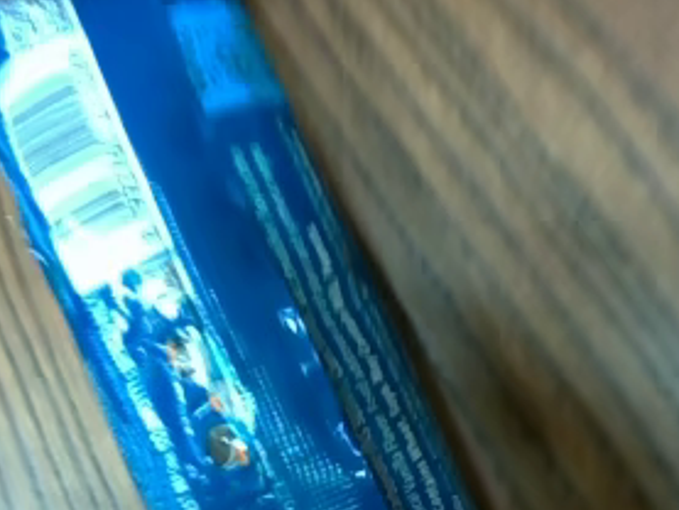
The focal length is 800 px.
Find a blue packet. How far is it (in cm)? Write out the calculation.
Pixel: (101, 64)
Opposite edges: (119, 442), (391, 330)
Span in pixels = sqrt((391 - 119)^2 + (442 - 330)^2) = 294 px
Physical span ≈ 4.6 cm
Distance from the camera = focal length * physical span / span in pixels = 800 * 4.6 / 294 = 12.5 cm
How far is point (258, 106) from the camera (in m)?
0.123
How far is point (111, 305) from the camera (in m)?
0.115
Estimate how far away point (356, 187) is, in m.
0.145
